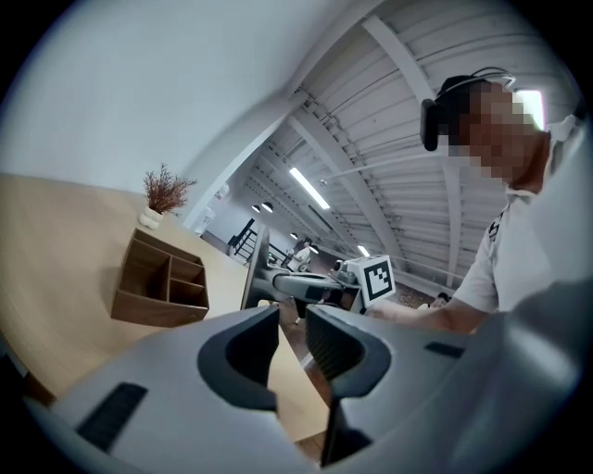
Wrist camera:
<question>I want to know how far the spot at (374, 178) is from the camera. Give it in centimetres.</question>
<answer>Depth: 213.5 centimetres.</answer>
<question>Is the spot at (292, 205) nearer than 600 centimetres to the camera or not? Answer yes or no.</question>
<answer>yes</answer>
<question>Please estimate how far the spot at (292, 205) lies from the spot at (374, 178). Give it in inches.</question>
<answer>Around 106.4 inches, point to point.</answer>
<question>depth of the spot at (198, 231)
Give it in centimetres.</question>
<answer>Approximately 187.2 centimetres.</answer>
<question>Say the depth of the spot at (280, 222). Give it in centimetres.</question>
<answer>Close to 448.6 centimetres.</answer>
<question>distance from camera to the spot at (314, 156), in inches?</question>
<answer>Maybe 103.5 inches.</answer>
